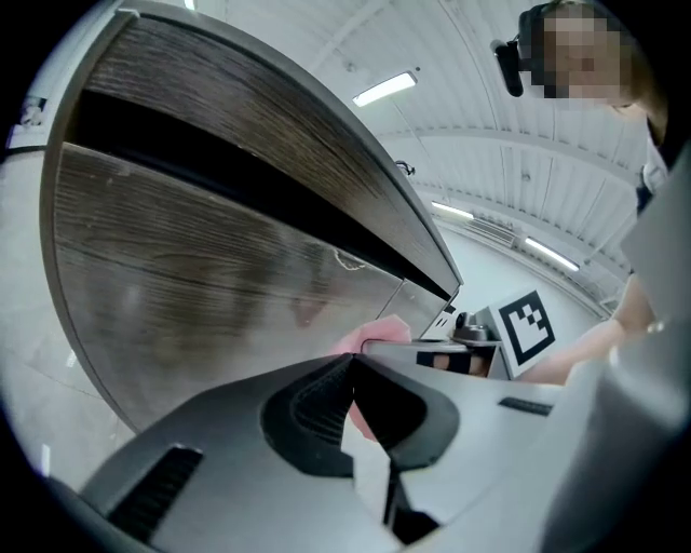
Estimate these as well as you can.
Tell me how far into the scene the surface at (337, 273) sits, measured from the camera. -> roughly 6.4 in
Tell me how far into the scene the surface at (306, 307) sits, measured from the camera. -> roughly 6.4 in
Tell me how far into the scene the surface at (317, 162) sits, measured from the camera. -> roughly 3.8 in
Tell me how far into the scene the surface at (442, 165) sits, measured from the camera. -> roughly 105.4 in
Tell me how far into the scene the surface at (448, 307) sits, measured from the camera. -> roughly 54.8 in
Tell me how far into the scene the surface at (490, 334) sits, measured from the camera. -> roughly 4.6 in
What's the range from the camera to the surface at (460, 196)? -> roughly 120.5 in
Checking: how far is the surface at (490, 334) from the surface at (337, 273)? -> roughly 6.2 in
